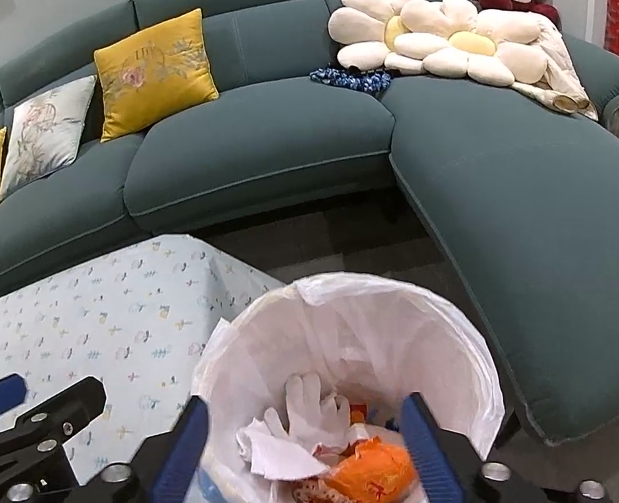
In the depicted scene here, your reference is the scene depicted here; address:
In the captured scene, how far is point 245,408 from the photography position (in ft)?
1.13

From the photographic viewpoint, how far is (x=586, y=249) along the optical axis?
436mm

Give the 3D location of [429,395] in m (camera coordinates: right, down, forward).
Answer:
(0.136, 0.158, 0.361)

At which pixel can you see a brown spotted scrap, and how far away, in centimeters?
(323,495), 30.6 centimeters

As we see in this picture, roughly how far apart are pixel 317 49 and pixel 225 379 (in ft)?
3.97

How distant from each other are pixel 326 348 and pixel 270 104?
74.2 cm

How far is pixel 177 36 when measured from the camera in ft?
3.25

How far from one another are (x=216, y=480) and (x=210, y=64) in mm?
1257

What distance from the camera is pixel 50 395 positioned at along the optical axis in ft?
1.05

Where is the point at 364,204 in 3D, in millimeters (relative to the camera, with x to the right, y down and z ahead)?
(186, -161, 1199)

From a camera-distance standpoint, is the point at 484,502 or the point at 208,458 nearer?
the point at 484,502

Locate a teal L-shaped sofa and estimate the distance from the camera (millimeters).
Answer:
(532,203), 514 millimeters

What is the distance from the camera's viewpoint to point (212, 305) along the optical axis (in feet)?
1.32

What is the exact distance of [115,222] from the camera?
0.83 m

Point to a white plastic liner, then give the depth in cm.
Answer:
(417, 329), 33.9 cm

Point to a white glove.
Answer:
[314, 411]

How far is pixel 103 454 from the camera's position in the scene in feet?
0.86

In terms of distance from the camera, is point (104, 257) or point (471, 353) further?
point (104, 257)

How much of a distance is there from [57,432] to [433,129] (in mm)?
810

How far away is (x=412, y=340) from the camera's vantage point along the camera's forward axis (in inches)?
13.83

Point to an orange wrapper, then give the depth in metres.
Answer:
(375, 475), 0.305 metres

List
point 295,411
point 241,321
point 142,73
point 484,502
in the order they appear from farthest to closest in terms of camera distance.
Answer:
1. point 142,73
2. point 295,411
3. point 241,321
4. point 484,502
